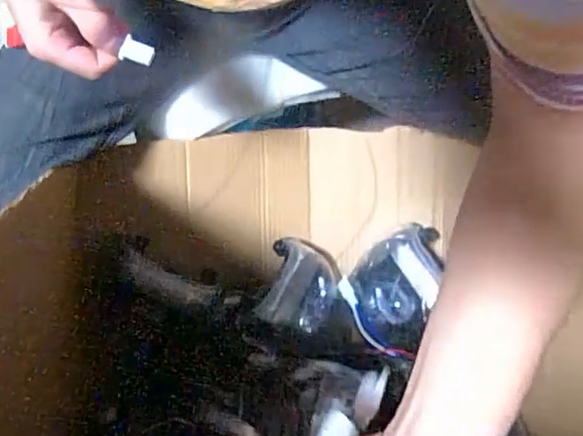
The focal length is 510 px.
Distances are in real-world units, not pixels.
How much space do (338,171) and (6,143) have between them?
1.211 feet

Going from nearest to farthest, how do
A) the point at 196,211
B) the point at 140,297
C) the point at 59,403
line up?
the point at 59,403 < the point at 140,297 < the point at 196,211

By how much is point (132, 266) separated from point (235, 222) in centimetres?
13.9

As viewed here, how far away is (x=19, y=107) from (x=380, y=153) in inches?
15.36

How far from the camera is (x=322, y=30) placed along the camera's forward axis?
48.1 centimetres

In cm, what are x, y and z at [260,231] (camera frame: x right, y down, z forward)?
(-4.1, 1.4, 61.6)

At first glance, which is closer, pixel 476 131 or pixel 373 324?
pixel 476 131

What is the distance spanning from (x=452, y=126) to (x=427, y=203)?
5.74 inches

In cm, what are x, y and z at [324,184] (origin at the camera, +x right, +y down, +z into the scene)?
(3.5, -4.2, 62.1)

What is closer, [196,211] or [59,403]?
[59,403]

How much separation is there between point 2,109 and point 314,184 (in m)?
0.359

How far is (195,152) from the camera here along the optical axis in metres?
0.556

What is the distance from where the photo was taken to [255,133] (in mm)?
582

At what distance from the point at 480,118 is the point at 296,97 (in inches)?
7.55

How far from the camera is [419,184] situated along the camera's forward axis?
607 mm

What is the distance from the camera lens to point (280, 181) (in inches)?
23.99

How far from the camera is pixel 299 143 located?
1.971 feet

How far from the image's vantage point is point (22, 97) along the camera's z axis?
397mm

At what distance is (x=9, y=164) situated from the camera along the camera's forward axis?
39.0 centimetres

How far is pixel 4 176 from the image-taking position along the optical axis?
0.388 m

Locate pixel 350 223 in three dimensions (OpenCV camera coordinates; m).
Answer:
(0.064, 0.003, 0.633)

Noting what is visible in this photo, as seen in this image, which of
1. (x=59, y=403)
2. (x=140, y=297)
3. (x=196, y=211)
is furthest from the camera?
(x=196, y=211)

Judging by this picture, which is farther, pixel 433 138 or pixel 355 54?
pixel 433 138
